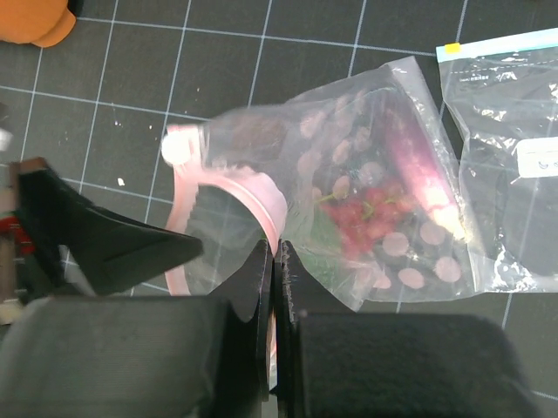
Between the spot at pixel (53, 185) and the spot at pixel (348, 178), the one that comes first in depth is the spot at pixel (53, 185).
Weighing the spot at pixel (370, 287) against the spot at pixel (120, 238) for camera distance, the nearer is the spot at pixel (120, 238).
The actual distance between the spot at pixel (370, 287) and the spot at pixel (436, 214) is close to 9.9 cm.
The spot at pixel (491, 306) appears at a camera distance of 35.0 cm.
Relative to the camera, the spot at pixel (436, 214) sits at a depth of 34.0 cm.
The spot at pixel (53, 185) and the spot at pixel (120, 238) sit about 5.1 cm from each other.
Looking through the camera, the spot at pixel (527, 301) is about 34.3 cm away.
